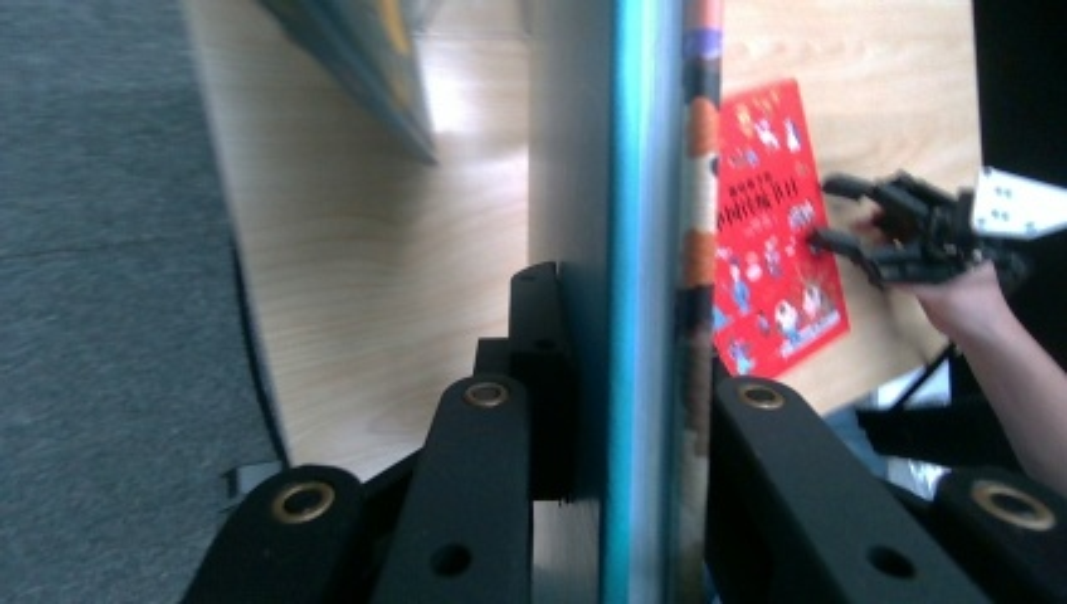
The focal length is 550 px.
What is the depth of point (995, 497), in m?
0.058
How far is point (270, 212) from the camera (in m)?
0.308
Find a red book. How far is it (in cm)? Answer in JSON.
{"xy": [778, 298], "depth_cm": 48.6}
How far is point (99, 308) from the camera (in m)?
0.780
